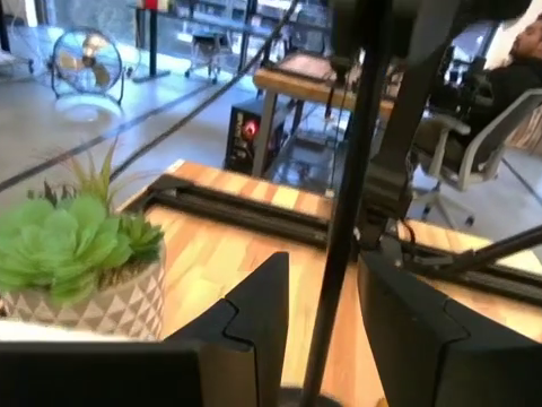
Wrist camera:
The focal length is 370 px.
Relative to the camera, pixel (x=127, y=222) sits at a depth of 0.34 metres.
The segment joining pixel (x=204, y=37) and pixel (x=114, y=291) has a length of 4.47 metres.
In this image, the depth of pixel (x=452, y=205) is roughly 2.67 metres.
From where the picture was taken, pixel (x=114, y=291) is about 0.30 metres away.
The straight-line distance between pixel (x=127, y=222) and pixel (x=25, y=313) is 0.10 metres.
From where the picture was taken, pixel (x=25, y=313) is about 0.29 metres away.
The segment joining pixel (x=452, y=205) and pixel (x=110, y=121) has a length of 2.82 metres.
